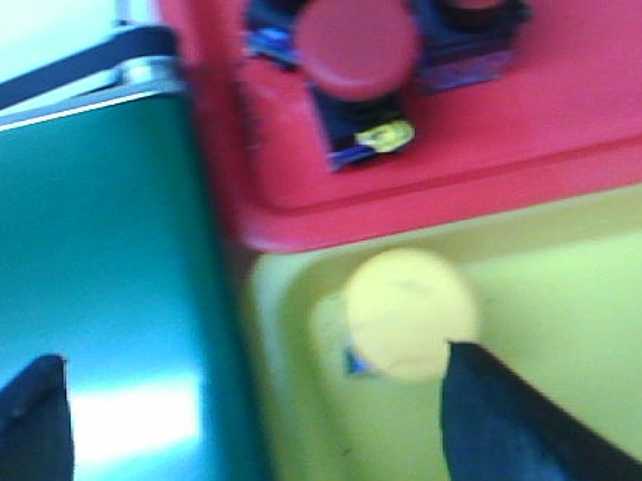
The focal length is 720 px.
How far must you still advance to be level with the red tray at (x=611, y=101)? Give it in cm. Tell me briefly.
Approx. 19.2 cm.
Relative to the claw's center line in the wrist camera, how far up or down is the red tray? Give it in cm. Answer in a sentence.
Go 0.7 cm up.
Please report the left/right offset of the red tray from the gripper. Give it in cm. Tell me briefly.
For the red tray: 14.0 cm to the right.
